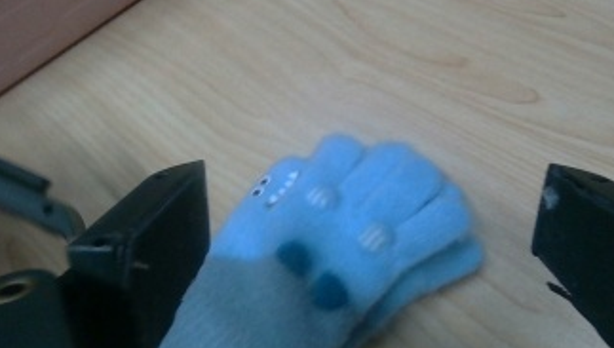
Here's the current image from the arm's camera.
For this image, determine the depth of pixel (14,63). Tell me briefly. Maybe 26.6 centimeters.
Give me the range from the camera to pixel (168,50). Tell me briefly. Around 26.7 centimeters.
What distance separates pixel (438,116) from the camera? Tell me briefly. Somewhere near 20.4 centimeters.
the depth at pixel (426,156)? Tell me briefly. The camera is 19.4 centimeters from pixel (426,156).
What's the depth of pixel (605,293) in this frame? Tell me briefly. About 7.3 centimeters.
